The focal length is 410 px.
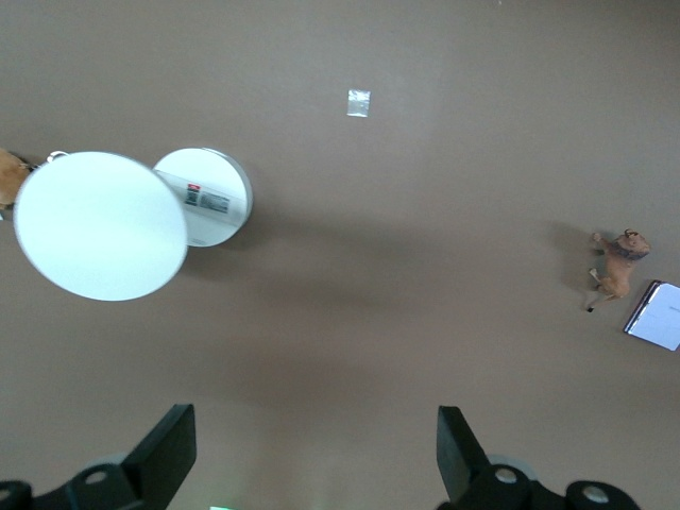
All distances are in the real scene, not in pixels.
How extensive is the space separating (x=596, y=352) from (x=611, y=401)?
0.298ft

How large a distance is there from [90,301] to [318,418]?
0.359 m

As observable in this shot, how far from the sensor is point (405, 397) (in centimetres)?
60.7

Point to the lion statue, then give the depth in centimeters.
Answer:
(618, 265), 51.0 centimeters

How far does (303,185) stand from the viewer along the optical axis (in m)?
0.519

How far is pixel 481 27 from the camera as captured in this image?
47.5 centimetres

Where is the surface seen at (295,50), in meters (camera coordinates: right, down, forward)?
(-0.055, -0.243, 0.477)

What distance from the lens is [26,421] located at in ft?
1.974

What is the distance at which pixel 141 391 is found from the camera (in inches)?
23.36

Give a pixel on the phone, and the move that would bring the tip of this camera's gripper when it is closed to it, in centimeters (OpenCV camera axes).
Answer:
(656, 316), offset (45.0, 1.7, 41.0)

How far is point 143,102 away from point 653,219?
668 millimetres

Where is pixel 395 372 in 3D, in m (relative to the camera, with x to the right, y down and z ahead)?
(0.076, 0.163, 0.595)

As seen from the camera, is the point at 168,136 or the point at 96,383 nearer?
the point at 168,136

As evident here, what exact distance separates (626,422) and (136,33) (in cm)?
86.1

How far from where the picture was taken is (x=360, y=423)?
2.024 feet

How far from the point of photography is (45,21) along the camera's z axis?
1.515 ft

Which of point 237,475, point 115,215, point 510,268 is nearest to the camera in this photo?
point 115,215

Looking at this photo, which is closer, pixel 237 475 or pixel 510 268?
pixel 510 268

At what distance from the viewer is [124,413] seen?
60.2 centimetres
